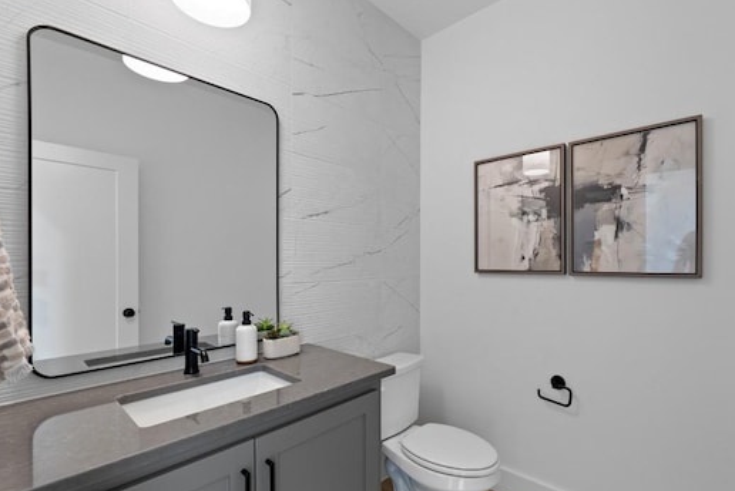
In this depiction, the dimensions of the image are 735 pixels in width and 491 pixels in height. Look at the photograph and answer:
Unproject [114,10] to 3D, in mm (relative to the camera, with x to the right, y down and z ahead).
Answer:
(-770, -719, 1301)

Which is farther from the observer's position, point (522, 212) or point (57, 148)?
point (522, 212)

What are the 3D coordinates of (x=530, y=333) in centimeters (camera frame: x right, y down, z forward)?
(82, 44, 187)

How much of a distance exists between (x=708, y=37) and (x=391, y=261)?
1.64 metres

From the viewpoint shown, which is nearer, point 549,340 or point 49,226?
point 49,226

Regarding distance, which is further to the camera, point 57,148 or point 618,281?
point 618,281

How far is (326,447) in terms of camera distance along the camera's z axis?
1130 mm

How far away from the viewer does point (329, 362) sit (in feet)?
4.72

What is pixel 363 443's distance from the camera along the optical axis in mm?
1242

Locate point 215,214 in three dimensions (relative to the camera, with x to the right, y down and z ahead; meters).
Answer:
(-0.56, -0.11, 1.52)

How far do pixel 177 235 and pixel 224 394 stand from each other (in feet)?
1.88

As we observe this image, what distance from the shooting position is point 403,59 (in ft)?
7.60

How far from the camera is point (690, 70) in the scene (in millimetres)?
1437

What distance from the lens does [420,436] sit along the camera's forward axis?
1750mm

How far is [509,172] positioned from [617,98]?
1.81ft

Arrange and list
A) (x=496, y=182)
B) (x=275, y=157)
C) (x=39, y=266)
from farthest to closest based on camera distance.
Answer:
(x=496, y=182)
(x=275, y=157)
(x=39, y=266)

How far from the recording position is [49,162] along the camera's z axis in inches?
46.2

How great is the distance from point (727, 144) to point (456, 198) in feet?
3.91

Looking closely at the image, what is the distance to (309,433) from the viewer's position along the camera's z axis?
1088 mm

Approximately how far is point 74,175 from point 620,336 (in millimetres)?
2059

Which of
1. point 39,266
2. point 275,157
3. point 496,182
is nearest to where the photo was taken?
point 39,266

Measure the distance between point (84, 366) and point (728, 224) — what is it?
2.21 metres

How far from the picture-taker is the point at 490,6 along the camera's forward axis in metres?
2.09
